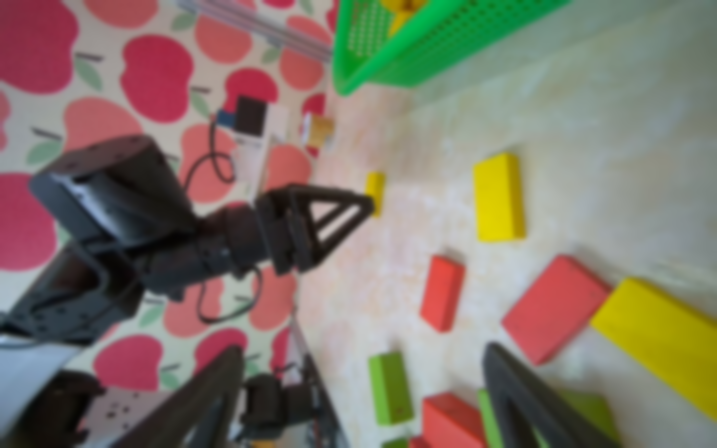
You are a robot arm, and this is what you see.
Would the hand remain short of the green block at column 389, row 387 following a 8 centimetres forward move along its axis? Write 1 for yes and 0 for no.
1

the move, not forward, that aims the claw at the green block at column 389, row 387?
Adjust 3.0 centimetres right and 18.4 centimetres down.

